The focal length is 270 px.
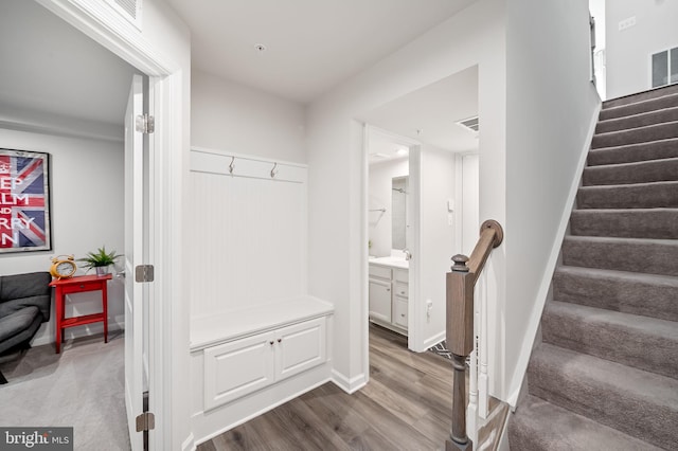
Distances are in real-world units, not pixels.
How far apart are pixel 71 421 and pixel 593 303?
3.46m

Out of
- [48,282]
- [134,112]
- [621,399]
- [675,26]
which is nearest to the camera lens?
[621,399]

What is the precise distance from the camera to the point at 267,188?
2.46 metres

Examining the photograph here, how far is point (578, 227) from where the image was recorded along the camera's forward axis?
6.66ft

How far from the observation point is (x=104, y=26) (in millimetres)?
1117

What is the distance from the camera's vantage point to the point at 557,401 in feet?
4.37

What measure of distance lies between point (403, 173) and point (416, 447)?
301 cm

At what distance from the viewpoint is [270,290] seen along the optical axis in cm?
248

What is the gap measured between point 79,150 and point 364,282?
12.1 ft

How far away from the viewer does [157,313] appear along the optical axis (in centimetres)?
147

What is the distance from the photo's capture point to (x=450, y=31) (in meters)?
1.60

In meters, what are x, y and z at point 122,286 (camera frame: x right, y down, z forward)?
(-2.79, 0.78, 3.51)

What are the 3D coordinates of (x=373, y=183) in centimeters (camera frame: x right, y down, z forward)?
(54, -65, 424)

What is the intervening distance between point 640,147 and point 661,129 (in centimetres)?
33

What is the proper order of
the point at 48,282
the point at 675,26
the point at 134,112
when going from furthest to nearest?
the point at 675,26
the point at 48,282
the point at 134,112

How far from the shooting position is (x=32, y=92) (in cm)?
250

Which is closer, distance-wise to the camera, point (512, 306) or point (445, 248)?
point (512, 306)

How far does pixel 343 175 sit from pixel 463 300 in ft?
5.03

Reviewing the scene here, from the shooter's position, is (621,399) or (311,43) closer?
(621,399)

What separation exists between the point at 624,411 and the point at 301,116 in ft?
9.61

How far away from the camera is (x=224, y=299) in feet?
7.29

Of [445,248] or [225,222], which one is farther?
[445,248]

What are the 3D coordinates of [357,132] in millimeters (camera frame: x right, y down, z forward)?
(157, -783, 2305)
